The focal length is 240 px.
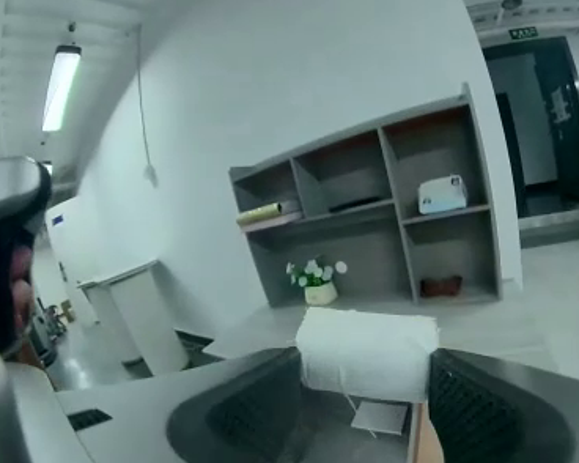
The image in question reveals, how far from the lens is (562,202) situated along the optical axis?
1948 mm

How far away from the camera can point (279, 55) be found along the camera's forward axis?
867 mm

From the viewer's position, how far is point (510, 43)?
171.0cm

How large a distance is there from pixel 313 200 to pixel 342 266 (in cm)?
28.7

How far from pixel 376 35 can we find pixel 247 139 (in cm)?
66.6

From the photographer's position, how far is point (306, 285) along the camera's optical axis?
89.5 cm

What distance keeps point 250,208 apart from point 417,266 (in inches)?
27.71

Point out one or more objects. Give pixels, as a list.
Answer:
- pulled-out drawer [422,446]

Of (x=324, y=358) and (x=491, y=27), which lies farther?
(x=491, y=27)

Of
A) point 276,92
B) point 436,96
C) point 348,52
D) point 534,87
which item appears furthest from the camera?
point 534,87

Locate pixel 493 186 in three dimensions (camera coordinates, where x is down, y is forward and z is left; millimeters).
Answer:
(-142, 534, -605)

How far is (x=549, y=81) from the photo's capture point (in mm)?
1717

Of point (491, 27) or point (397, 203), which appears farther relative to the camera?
point (491, 27)

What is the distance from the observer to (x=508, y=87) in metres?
2.168

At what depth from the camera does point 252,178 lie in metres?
0.993

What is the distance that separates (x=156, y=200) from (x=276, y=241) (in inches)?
42.51

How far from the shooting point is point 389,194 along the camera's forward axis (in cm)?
74.4

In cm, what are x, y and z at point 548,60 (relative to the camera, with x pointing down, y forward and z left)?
(-267.9, 162.4, -353.4)
